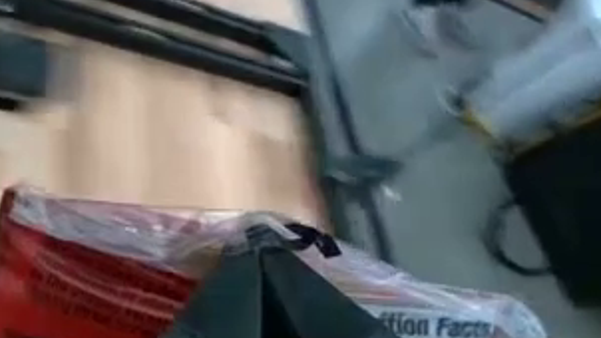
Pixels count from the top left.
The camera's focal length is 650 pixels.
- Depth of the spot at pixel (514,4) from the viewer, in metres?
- Close to 3.554 m.
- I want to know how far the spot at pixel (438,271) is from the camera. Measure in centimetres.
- Roughly 206.1 cm.
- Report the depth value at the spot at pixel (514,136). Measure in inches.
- The camera is 103.7 in from the spot at pixel (514,136).
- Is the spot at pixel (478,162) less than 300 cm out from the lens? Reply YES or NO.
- YES
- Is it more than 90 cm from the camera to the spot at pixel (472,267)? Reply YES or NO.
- YES
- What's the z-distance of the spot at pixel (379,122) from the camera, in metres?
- I'd estimate 2.313 m.
